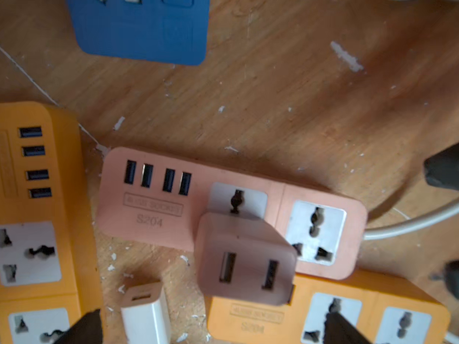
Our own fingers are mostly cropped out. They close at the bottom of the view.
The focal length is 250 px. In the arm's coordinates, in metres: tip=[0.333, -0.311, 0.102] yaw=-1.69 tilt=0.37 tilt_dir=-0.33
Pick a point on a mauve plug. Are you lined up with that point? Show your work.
Mauve plug: pixel (245, 260)
Going straight down, the gripper lands at: (200, 245)
Gap right in the image ≈ 0.016 m
Gap up in the image ≈ 0.020 m, after correcting for the viewing angle (in raw pixels, the point is below the landing spot)
Image right, in the arm's axes = (cos(yaw), sin(yaw)) = (cos(-1.69), sin(-1.69)) = (-0.119, -0.993)
Image up, in the arm's axes = (-sin(yaw), cos(yaw)) = (0.993, -0.119)
Move = gap right × image right + gap up × image up = 0.016 × (-0.119, -0.993) + 0.020 × (0.993, -0.119) = (0.018, -0.018) m
New position = tip + move = (0.333, -0.311) + (0.018, -0.018) = (0.351, -0.329) m
Length of the move = √(0.018² + (-0.018)²) = 0.025 m
Lined up (within 0.02 m)? 0.025 ≥ 0.02, so no
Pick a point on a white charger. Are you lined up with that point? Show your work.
White charger: pixel (145, 325)
Going straight down, the gripper lands at: (200, 245)
Gap right in the image ≈ -0.037 m
Gap up in the image ≈ -0.040 m
Image right, in the arm's axes = (cos(yaw), sin(yaw)) = (cos(-1.69), sin(-1.69)) = (-0.119, -0.993)
Image up, in the arm's axes = (-sin(yaw), cos(yaw)) = (0.993, -0.119)
Move = gap right × image right + gap up × image up = -0.037 × (-0.119, -0.993) + (-0.040) × (0.993, -0.119) = (-0.035, 0.042) m
New position = tip + move = (0.333, -0.311) + (-0.035, 0.042) = (0.298, -0.269) m
Length of the move = √((-0.035)² + 0.042²) = 0.055 m
Lined up (within 0.02 m)? 0.055 ≥ 0.02, so no
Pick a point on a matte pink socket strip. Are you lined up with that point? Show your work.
Matte pink socket strip: pixel (158, 198)
Going straight down, the gripper lands at: (200, 245)
Gap right in the image ≈ -0.025 m
Gap up in the image ≈ 0.037 m
Image right, in the arm's axes = (cos(yaw), sin(yaw)) = (cos(-1.69), sin(-1.69)) = (-0.119, -0.993)
Image up, in the arm's axes = (-sin(yaw), cos(yaw)) = (0.993, -0.119)
Move = gap right × image right + gap up × image up = -0.025 × (-0.119, -0.993) + 0.037 × (0.993, -0.119) = (0.040, 0.020) m
New position = tip + move = (0.333, -0.311) + (0.040, 0.020) = (0.373, -0.291) m
Length of the move = √(0.040² + 0.020²) = 0.045 m
Lined up (within 0.02 m)? 0.045 ≥ 0.02, so no
